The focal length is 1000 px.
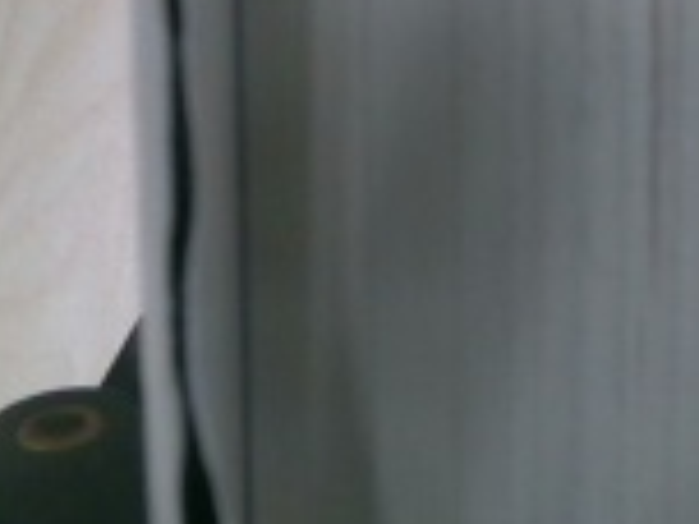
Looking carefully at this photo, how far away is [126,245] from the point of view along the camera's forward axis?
253 millimetres

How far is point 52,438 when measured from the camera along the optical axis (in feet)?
0.244

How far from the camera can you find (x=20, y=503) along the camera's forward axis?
68mm

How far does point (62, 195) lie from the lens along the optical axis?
252mm

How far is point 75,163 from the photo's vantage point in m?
0.251

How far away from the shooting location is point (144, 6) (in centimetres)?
24.7
